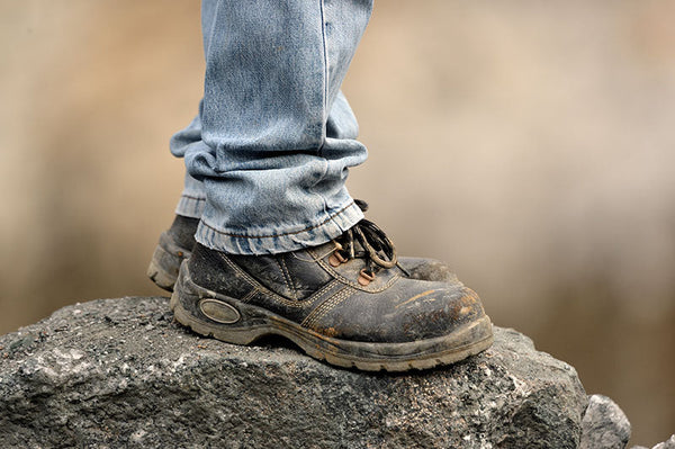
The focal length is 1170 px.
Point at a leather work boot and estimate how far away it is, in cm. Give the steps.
Pixel: (333, 303)
Edge pixels: (176, 283), (491, 325)
Span in pixels = sqrt((491 - 176)^2 + (325 - 283)^2) = 318 px
Actual span ≈ 30.0 cm
Depth = focal length * actual span / span in pixels = 1170 * 30.0 / 318 = 110.4 cm
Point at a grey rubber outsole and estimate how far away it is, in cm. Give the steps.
Pixel: (321, 343)
Edge pixels: (172, 310), (489, 346)
Span in pixels = sqrt((489 - 172)^2 + (346 - 310)^2) = 319 px
Actual span ≈ 29.8 cm
Depth = focal length * actual span / span in pixels = 1170 * 29.8 / 319 = 109.3 cm
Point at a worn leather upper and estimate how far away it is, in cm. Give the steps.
Pixel: (342, 293)
Edge pixels: (191, 270), (482, 315)
Span in pixels = sqrt((482 - 191)^2 + (315 - 270)^2) = 294 px
Actual span ≈ 27.7 cm
Depth = focal length * actual span / span in pixels = 1170 * 27.7 / 294 = 110.2 cm
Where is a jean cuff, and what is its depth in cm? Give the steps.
Pixel: (280, 235)
Edge pixels: (199, 242), (361, 217)
Span in pixels = sqrt((361 - 199)^2 + (242 - 217)^2) = 164 px
Actual span ≈ 15.5 cm
Depth = focal length * actual span / span in pixels = 1170 * 15.5 / 164 = 110.6 cm
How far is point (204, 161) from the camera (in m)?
1.118
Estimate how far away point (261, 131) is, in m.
1.088
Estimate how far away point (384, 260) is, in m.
1.141
